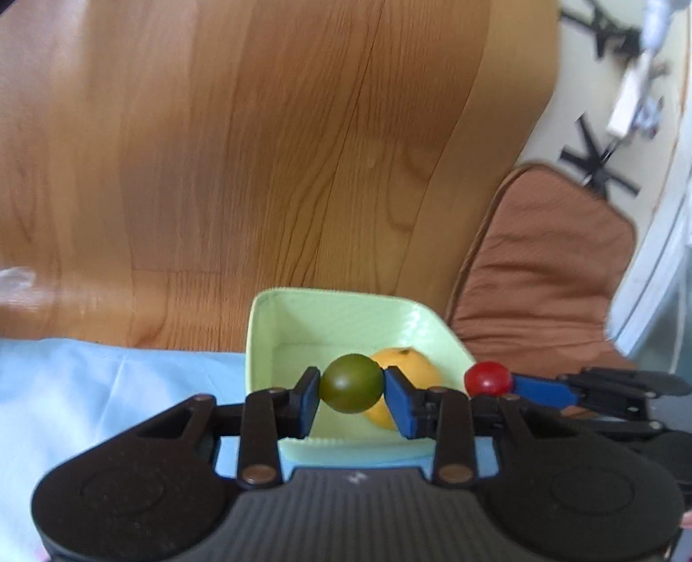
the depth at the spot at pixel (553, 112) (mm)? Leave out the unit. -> 276
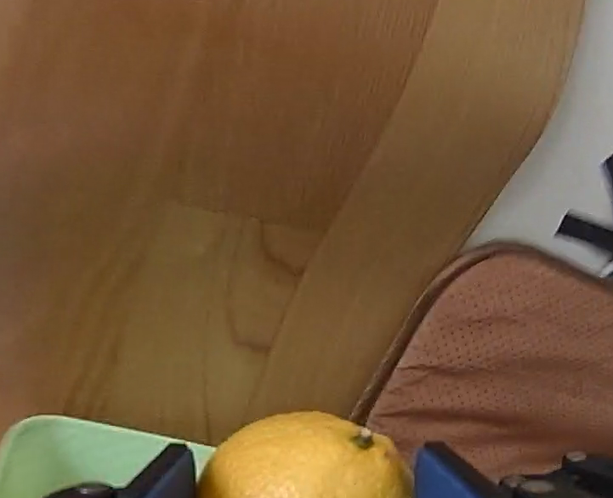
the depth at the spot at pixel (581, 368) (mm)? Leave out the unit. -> 421
